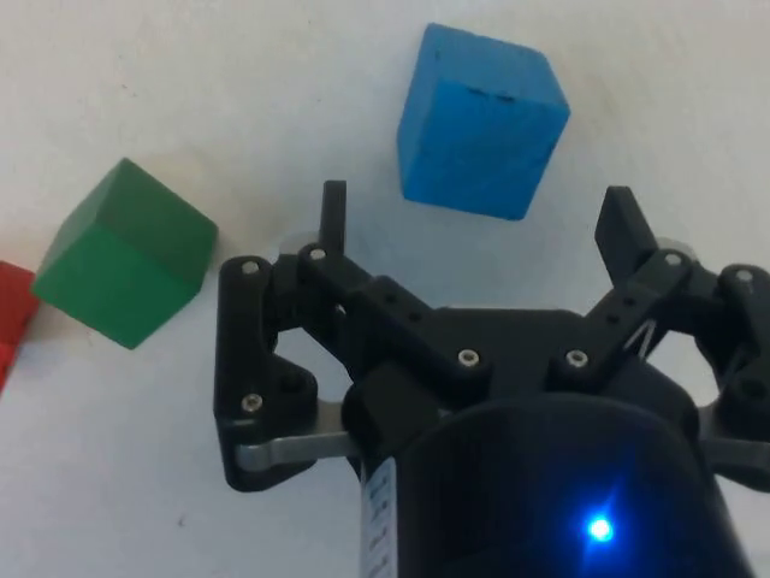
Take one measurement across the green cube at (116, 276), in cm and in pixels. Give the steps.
True size ≈ 6.8 cm
Opposite edges: (82, 322), (177, 195)
Size in the image = √((177 - 82)² + (322 - 195)²) = 159 px
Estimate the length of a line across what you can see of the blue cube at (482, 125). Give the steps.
True size ≈ 6.7 cm
Opposite edges: (460, 209), (505, 42)
Size in the image = √((505 - 460)² + (209 - 42)²) = 173 px
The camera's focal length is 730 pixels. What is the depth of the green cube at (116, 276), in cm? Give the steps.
Depth = focal length × true size / size in the image = 730 × 6.8 / 159 = 31.2 cm
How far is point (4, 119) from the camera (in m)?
0.303
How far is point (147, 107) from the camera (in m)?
0.302
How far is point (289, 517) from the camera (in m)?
0.497
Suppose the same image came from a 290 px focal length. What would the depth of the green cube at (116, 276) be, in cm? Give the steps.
Depth = focal length × true size / size in the image = 290 × 6.8 / 159 = 12.4 cm
